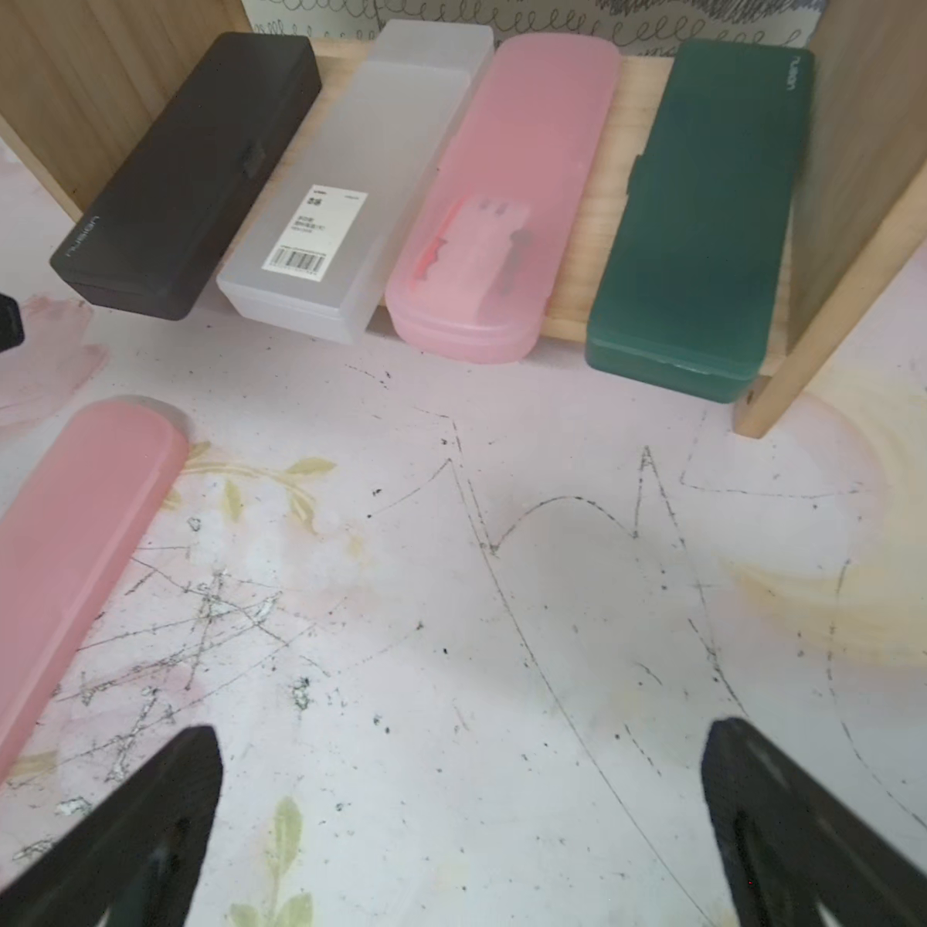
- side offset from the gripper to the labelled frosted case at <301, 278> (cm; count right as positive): -7
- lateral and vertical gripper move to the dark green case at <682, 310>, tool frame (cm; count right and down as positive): (+9, -4)
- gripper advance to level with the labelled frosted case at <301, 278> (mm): 185
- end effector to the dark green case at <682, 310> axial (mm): 151
